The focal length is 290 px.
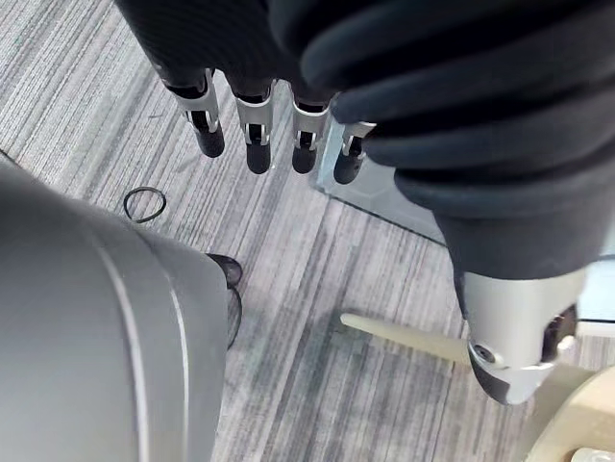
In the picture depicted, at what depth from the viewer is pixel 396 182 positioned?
78mm

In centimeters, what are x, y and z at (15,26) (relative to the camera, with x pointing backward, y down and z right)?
(-52.1, -39.4, -55.3)

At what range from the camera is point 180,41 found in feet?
0.262

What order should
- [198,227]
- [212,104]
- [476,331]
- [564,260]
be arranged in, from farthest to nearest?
[198,227] → [212,104] → [476,331] → [564,260]

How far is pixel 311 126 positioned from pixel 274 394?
51.6 cm

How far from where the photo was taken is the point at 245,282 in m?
0.555

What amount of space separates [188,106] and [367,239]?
0.534 metres

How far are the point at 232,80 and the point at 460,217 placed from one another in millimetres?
93

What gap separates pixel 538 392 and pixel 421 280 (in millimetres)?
440

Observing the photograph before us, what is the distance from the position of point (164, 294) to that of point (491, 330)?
0.103 meters

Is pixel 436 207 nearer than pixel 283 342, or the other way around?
pixel 436 207

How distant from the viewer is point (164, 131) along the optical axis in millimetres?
562

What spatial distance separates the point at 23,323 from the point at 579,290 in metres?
0.126

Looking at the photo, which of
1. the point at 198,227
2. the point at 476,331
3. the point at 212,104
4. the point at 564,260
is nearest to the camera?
the point at 564,260

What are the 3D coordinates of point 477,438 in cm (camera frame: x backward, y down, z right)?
(-63.0, 43.3, 35.5)

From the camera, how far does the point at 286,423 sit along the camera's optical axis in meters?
0.533

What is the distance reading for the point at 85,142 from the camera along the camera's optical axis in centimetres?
52.2

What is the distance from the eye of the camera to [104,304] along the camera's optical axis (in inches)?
2.88

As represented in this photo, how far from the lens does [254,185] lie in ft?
1.942

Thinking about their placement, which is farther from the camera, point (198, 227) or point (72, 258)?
point (198, 227)

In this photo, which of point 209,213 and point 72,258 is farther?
point 209,213

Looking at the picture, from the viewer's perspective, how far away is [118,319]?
7.4 cm

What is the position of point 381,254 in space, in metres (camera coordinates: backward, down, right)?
(-0.647, 0.034, 0.151)
